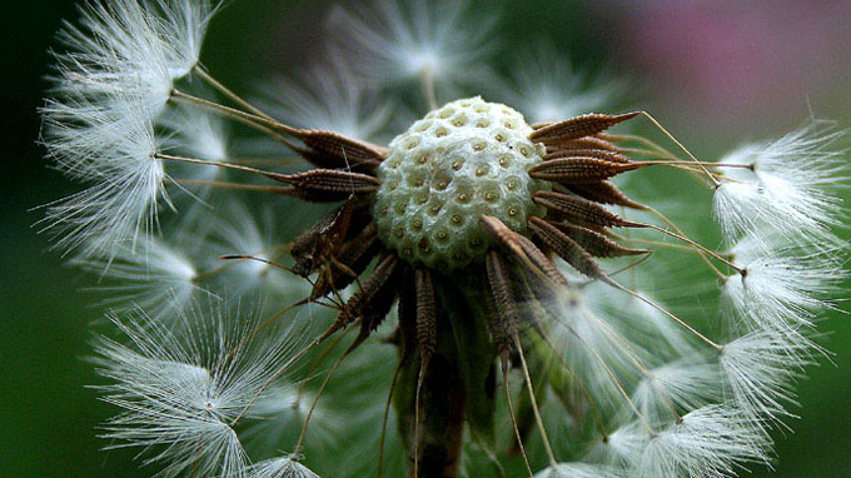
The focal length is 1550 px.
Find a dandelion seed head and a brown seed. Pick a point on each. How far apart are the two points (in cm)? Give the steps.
Dandelion seed head: pixel (424, 292), depth ≈ 6.0 cm
Brown seed: pixel (578, 127), depth ≈ 6.3 cm
Offset in the image plane ≈ 0.9 cm
Depth offset = 6.3 - 6.0 = 0.3 cm
Distance = sqrt(offset in the image plane^2 + depth offset^2) = sqrt(0.9^2 + 0.3^2) = 0.9 cm
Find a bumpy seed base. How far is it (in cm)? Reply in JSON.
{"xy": [456, 182], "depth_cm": 6.1}
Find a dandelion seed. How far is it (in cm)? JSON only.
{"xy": [416, 35], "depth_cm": 8.6}
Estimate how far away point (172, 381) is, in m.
0.063
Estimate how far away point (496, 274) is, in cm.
5.9
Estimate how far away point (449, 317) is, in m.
0.061
